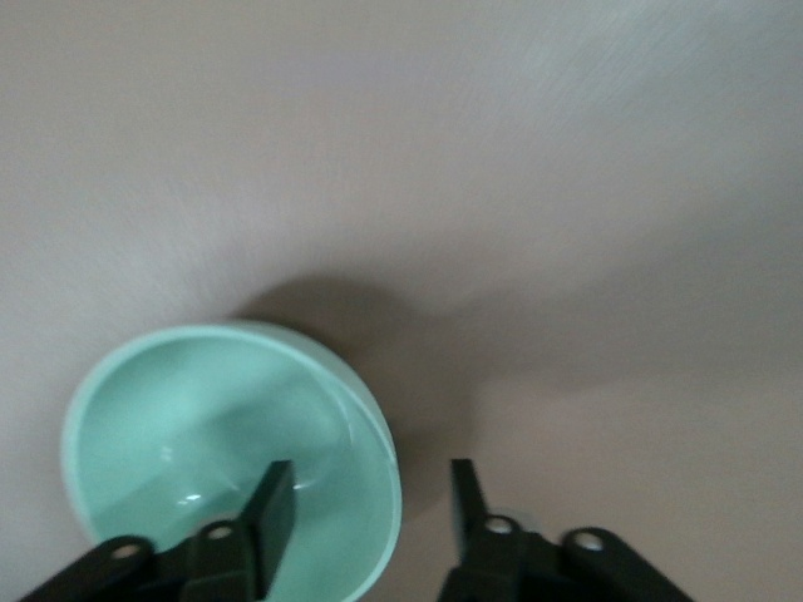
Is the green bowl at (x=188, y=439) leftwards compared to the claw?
yep
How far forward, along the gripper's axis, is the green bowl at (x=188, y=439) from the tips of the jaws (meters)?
Something like 0.043 m.
